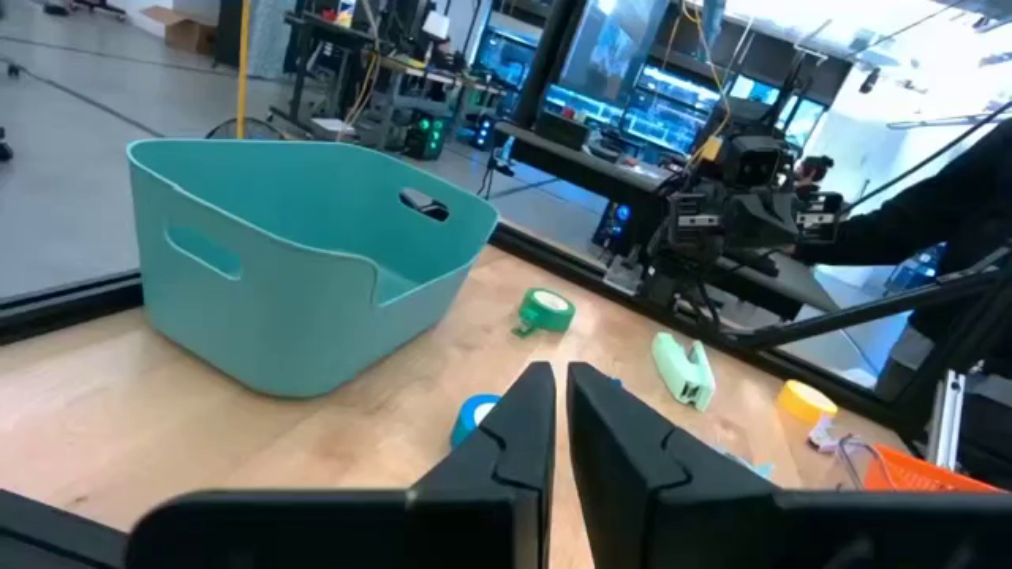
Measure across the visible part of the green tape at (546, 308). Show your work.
True size: about 6.0 cm
Edges: (519, 308), (569, 323)
Size in pixels = sqrt((569 - 519)^2 + (323 - 308)^2) = 52 px
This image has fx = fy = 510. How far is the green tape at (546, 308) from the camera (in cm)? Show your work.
Depth = focal length * true size / size in pixels = 510 * 6.0 / 52 = 58.8 cm
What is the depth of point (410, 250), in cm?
55.6
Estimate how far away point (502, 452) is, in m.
0.067
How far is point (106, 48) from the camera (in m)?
3.919
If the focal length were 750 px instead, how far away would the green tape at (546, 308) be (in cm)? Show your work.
Depth = focal length * true size / size in pixels = 750 * 6.0 / 52 = 86.5 cm
